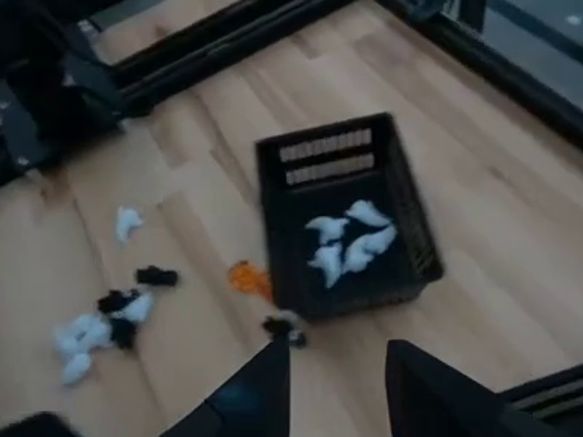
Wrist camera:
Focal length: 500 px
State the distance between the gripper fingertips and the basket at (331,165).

I'd put it at 33.2 centimetres.

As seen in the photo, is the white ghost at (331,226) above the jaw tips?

Yes.

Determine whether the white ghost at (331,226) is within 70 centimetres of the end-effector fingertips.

yes

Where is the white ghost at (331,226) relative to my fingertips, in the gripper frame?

You'd move 2.1 centimetres right, 5.0 centimetres down and 29.1 centimetres forward.

